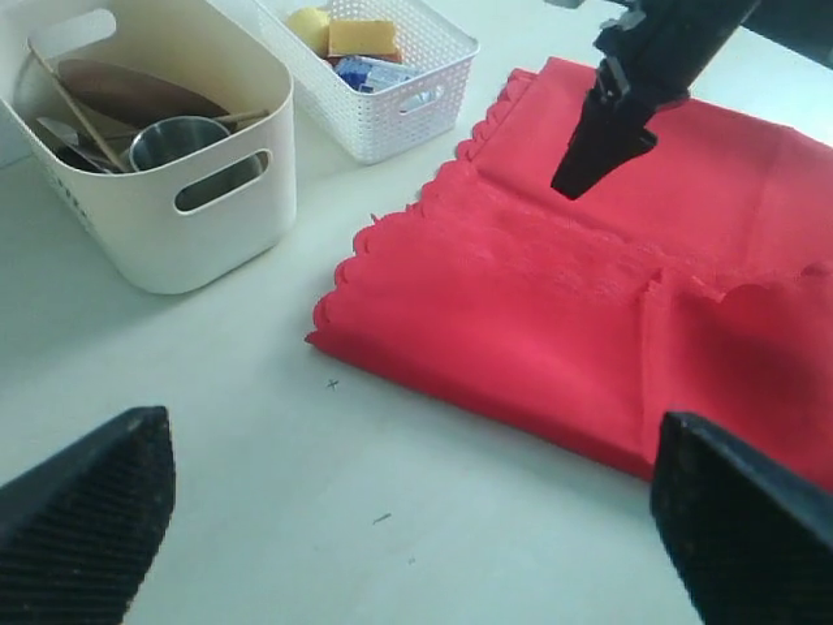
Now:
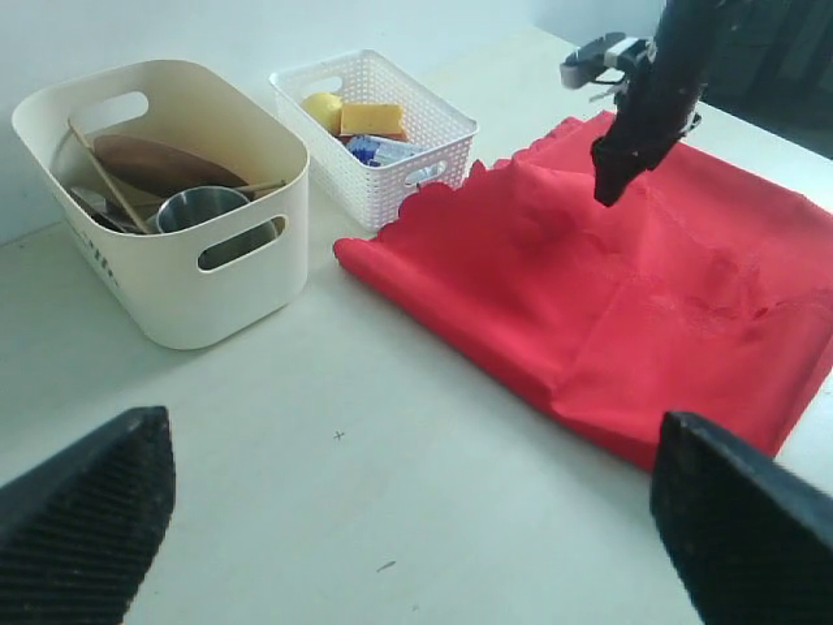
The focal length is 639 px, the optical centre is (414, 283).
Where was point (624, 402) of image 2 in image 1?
[629, 346]
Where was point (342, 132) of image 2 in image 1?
[331, 52]
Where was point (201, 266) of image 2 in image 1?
[179, 206]
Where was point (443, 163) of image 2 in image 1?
[440, 87]
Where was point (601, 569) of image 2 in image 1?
[603, 518]
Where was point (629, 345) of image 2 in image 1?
[636, 285]
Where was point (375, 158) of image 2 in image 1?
[367, 82]
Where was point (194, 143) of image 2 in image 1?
[169, 67]
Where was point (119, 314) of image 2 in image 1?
[97, 256]
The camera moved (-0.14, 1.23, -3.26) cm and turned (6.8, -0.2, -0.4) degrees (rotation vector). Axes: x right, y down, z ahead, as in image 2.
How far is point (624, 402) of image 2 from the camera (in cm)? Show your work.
Match in image 1: (629, 346)
Lens distortion: small
Without the rotation = (629, 346) rotated by (-6.8, 0.2, 0.4) degrees = (635, 426)
Disparity in y = 426 − 402 = 24 px
Pixels from centre = 426 − 283 = 143 px
Depth = (focal length × move down − pixels from centre × move ahead) ÷ disparity = (639 × 1.23 − 143 × (-3.26)) ÷ 24 = (785.97 − (-466.18)) ÷ 24 = 1252.15 ÷ 24 = 52.2 cm
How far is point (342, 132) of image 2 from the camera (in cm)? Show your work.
Match in image 1: (331, 52)
Lens distortion: small
Without the rotation = (331, 52) rotated by (-6.8, 0.2, 0.4) degrees = (337, 134)
Disparity in x = 337 − 342 = -5 px, too small to triangulate
Estimated depth ≈ 74.0 cm
